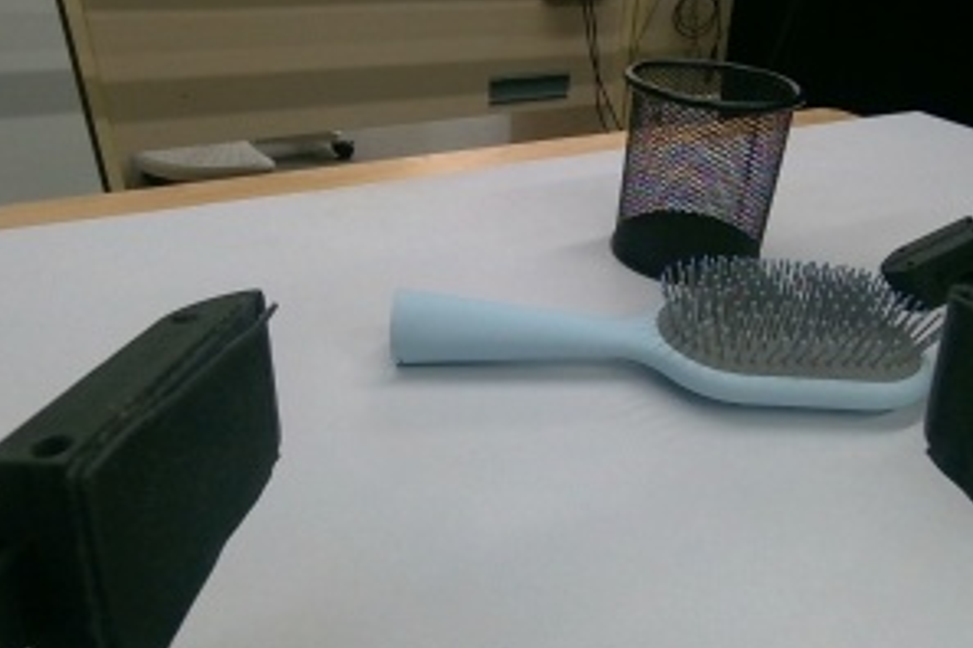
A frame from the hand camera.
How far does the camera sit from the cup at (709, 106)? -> 12.8 inches
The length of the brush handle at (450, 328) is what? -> 3.9 inches
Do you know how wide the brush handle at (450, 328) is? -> 0.9 inches
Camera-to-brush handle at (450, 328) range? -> 11.3 inches
